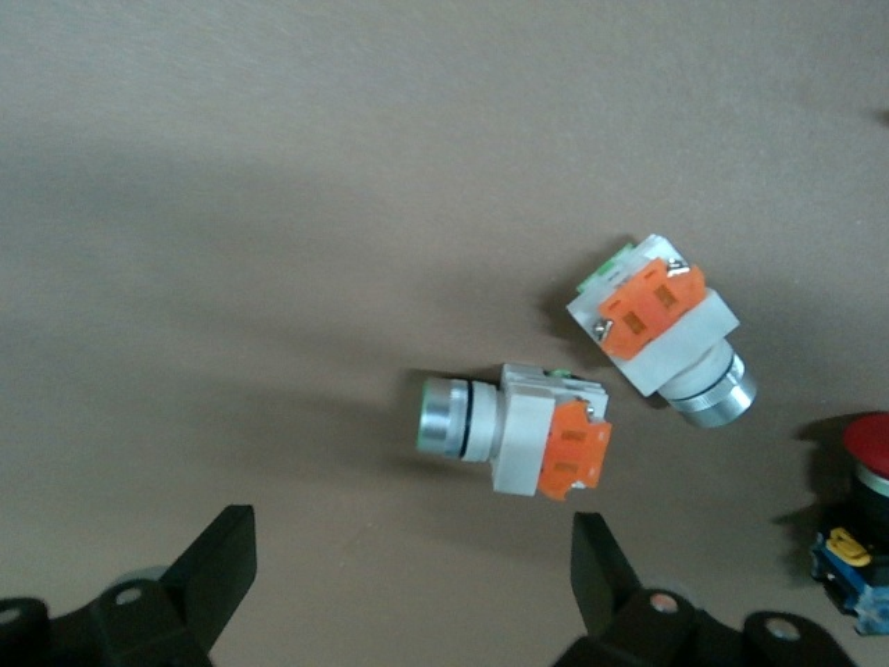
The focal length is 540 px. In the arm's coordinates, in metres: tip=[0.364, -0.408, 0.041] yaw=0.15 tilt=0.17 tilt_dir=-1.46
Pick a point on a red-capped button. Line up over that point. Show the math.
Red-capped button: at (866, 438)
Spot straight below the gripper: (423, 466)
Gap right in the picture ≈ 0.163 m
Gap up in the picture ≈ 0.014 m
Picture right, in the arm's axes = (cos(yaw), sin(yaw)) = (cos(0.15), sin(0.15)) = (0.989, 0.149)
Picture up, in the arm's axes = (-sin(yaw), cos(yaw)) = (-0.149, 0.989)
Move = gap right × picture right + gap up × picture up = 0.163 × (0.989, 0.149) + 0.014 × (-0.149, 0.989) = (0.159, 0.038) m
Goal = tip + move = (0.364, -0.408) + (0.159, 0.038) = (0.523, -0.370) m
Length of the move = √(0.159² + 0.038²) = 0.163 m
Lined up already (within 0.02 m)? 0.163 ≥ 0.02, so no
